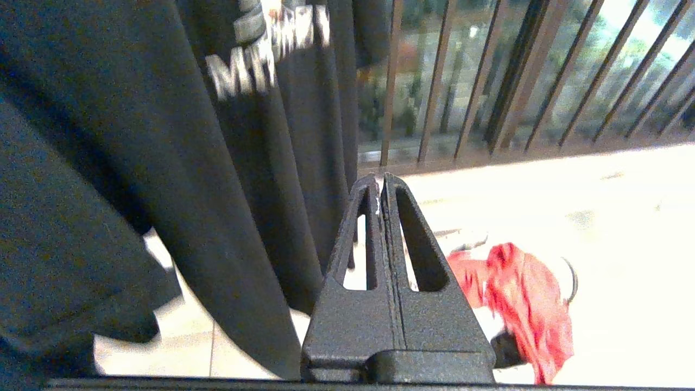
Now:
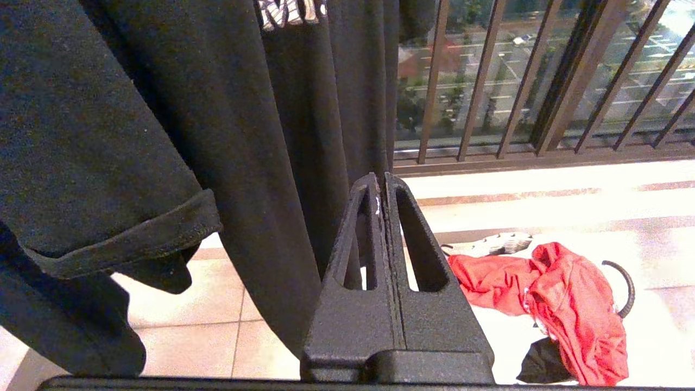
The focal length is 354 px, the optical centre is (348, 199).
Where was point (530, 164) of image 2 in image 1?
[485, 162]
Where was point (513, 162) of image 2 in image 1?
[470, 160]
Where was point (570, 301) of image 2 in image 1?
[524, 294]
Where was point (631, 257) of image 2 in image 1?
[577, 242]
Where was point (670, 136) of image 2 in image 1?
[608, 129]
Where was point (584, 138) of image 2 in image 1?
[534, 133]
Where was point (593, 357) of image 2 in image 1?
[544, 342]
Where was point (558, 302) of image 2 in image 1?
[513, 295]
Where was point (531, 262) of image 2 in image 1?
[488, 259]
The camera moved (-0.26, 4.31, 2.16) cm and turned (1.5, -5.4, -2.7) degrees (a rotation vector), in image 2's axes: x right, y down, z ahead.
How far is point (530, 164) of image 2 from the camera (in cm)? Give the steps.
Same point in image 1: (485, 162)
Lens distortion: small
With the camera's turn undone = (485, 162) rotated by (-1.5, 5.4, 2.7) degrees = (526, 178)
Disparity in y = 178 - 164 = 14 px
Pixels from centre = 178 - 199 = -21 px
Depth = (focal length * move down - pixels from centre * move ahead) / disparity = (354 * 4.31 - (-21) * 2.16) / 14 = (1525.74 - (-45.36)) / 14 = 1571.1 / 14 = 112.2 cm
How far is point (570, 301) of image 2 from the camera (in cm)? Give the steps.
Same point in image 1: (524, 294)
Lens distortion: small
With the camera's turn undone = (524, 294) rotated by (-1.5, 5.4, 2.7) degrees = (564, 319)
Disparity in y = 319 - 301 = 18 px
Pixels from centre = 319 - 199 = 120 px
Depth = (focal length * move down - pixels from centre * move ahead) / disparity = (354 * 4.31 - 120 * 2.16) / 18 = (1525.74 - 259.2) / 18 = 1266.54 / 18 = 70.4 cm
